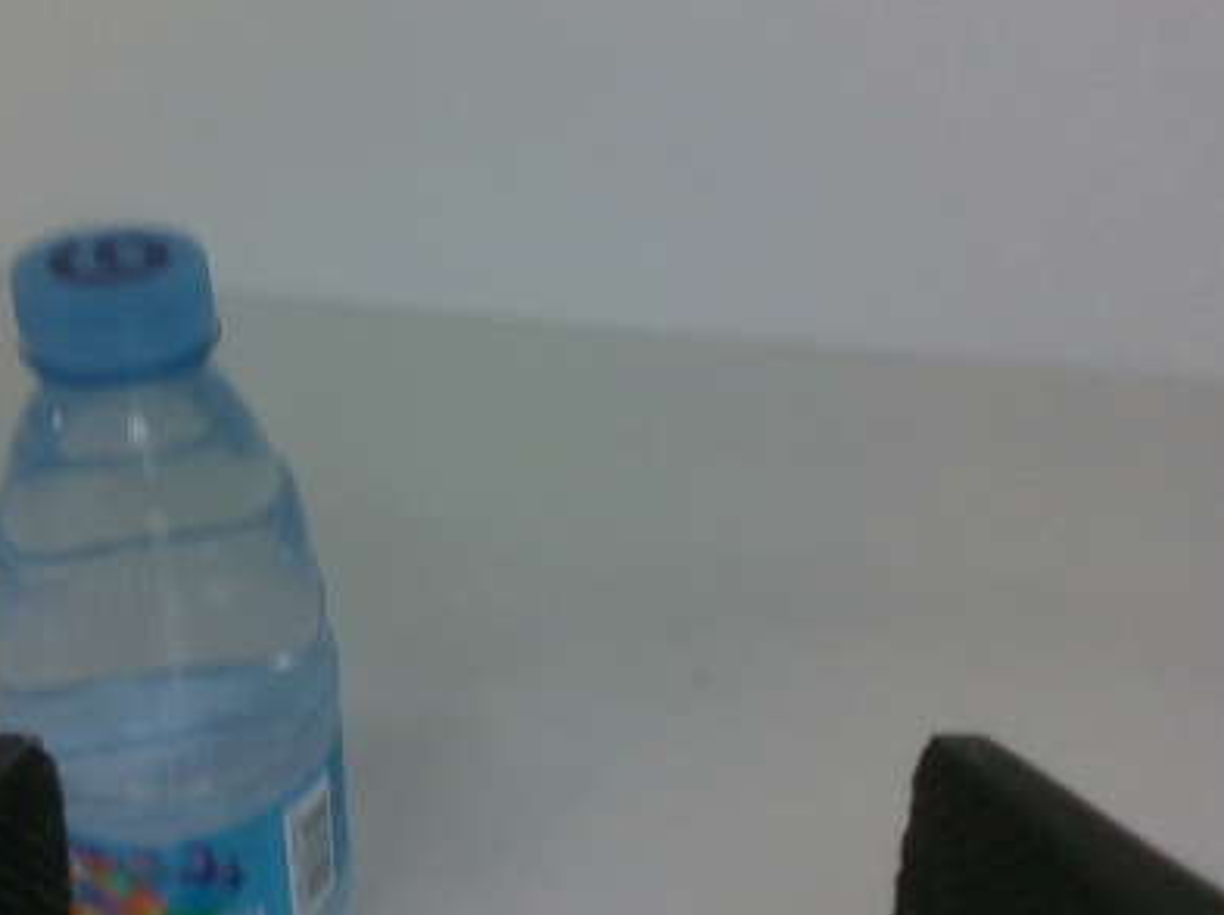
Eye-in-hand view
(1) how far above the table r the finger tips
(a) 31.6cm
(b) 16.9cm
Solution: (b)
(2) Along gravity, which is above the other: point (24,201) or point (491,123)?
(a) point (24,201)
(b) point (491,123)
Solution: (b)
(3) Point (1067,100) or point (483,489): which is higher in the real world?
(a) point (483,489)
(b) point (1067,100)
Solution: (b)
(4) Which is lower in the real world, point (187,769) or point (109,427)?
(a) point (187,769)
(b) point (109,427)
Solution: (a)
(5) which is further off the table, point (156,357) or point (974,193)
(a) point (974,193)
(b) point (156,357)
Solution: (b)
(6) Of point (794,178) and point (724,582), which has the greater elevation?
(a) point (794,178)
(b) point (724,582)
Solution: (a)
